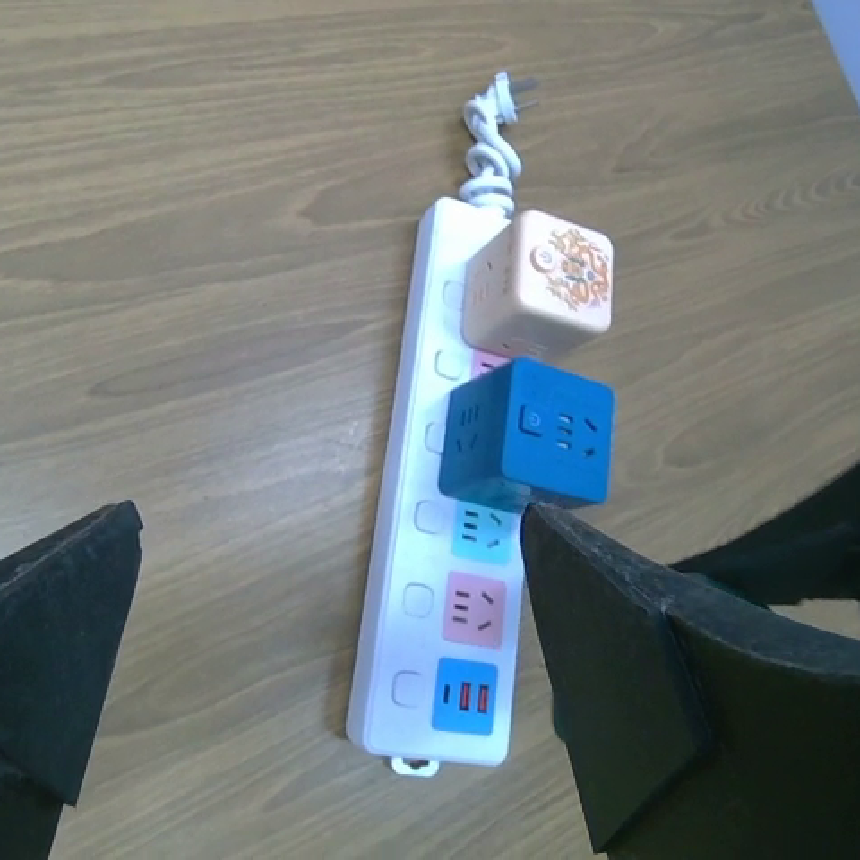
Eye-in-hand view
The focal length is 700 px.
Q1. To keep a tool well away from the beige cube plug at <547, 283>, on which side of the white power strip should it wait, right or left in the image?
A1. Left

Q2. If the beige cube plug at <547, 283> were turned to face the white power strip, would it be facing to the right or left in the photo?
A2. Left

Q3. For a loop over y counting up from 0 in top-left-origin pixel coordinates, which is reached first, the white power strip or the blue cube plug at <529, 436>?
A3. The blue cube plug

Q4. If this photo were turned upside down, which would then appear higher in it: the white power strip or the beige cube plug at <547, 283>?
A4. The white power strip

